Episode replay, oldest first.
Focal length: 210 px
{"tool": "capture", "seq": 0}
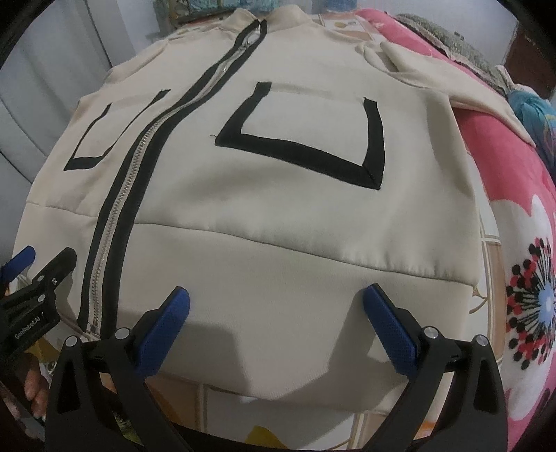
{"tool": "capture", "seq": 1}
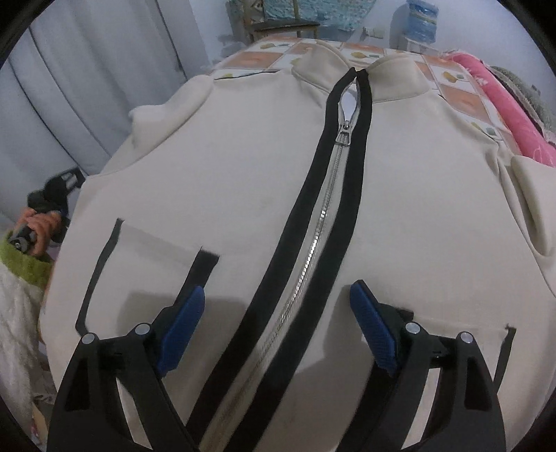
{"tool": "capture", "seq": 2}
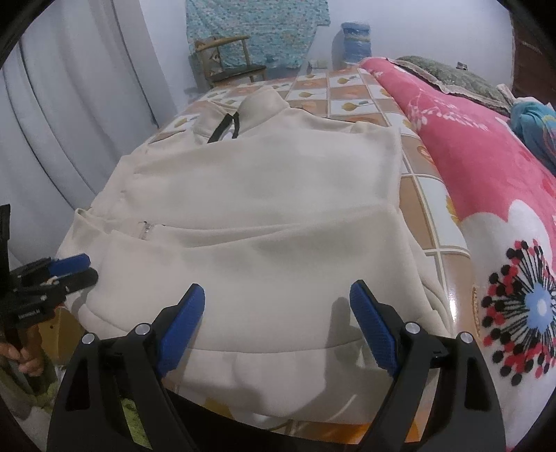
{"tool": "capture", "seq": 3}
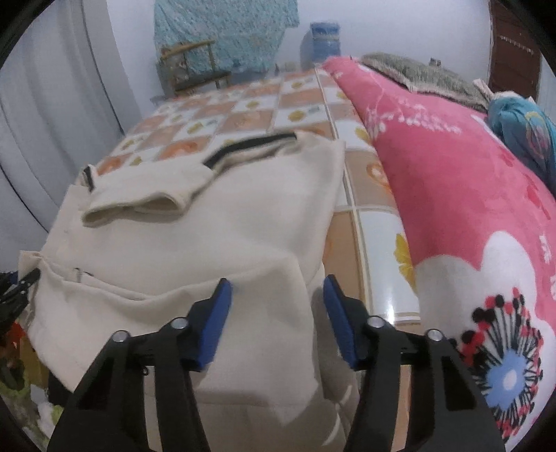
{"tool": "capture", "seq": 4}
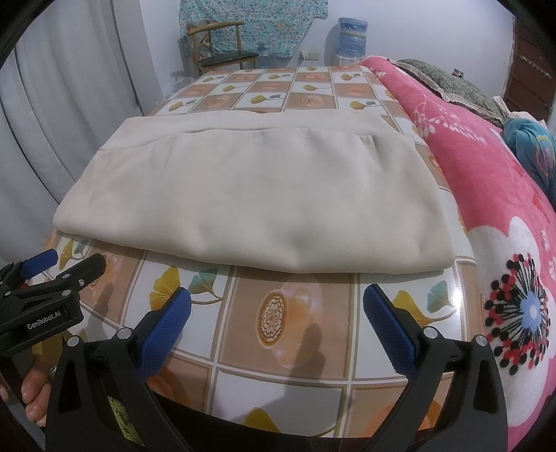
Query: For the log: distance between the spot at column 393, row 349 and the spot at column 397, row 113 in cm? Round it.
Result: The direct distance between the spot at column 393, row 349 and the spot at column 397, row 113 works out to 42 centimetres.
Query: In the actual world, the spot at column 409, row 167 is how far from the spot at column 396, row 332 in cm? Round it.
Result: Measured in 3D, the distance from the spot at column 409, row 167 to the spot at column 396, row 332 is 18 centimetres.
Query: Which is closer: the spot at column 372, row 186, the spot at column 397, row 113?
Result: Of the spot at column 372, row 186 and the spot at column 397, row 113, the one in front from the camera's view is the spot at column 372, row 186.
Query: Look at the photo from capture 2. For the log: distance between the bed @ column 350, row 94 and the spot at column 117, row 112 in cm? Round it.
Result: Between the bed @ column 350, row 94 and the spot at column 117, row 112, the distance is 164 centimetres.
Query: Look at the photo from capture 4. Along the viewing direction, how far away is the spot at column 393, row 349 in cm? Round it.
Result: The camera's distance to the spot at column 393, row 349 comes out to 7 centimetres.
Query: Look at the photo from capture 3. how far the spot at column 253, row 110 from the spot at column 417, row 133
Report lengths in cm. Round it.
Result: The spot at column 253, row 110 and the spot at column 417, row 133 are 31 centimetres apart.
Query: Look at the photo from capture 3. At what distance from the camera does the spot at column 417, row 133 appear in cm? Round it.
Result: From the lens, the spot at column 417, row 133 is about 22 centimetres away.
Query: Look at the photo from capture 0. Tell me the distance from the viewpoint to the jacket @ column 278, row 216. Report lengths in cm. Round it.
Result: The jacket @ column 278, row 216 lies at roughly 12 centimetres from the camera.
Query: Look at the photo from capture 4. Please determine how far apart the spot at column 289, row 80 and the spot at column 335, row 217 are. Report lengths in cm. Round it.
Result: A straight line from the spot at column 289, row 80 to the spot at column 335, row 217 would be 49 centimetres long.
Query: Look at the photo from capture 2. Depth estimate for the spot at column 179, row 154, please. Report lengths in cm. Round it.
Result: Along the camera's viewing axis, the spot at column 179, row 154 is 29 centimetres out.
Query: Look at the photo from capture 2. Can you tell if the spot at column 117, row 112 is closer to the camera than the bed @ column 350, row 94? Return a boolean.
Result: false
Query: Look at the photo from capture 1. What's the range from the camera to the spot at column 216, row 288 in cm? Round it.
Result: The image puts the spot at column 216, row 288 at a depth of 12 centimetres.
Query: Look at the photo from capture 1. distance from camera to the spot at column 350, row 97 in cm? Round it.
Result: The range from the camera to the spot at column 350, row 97 is 21 centimetres.
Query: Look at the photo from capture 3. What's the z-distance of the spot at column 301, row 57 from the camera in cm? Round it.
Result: Looking through the camera, the spot at column 301, row 57 is about 150 centimetres away.
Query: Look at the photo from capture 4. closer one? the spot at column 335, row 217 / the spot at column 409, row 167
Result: In the comparison between the spot at column 335, row 217 and the spot at column 409, row 167, the closer to the camera is the spot at column 335, row 217.
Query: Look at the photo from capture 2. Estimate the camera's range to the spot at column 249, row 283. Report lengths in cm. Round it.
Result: The distance between the lens and the spot at column 249, row 283 is 14 centimetres.
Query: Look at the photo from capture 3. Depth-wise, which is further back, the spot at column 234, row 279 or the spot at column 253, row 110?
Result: Between the spot at column 253, row 110 and the spot at column 234, row 279, the one that lies farther from the camera is the spot at column 253, row 110.
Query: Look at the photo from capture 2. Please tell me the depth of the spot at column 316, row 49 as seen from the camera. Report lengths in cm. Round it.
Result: From the lens, the spot at column 316, row 49 is about 144 centimetres away.
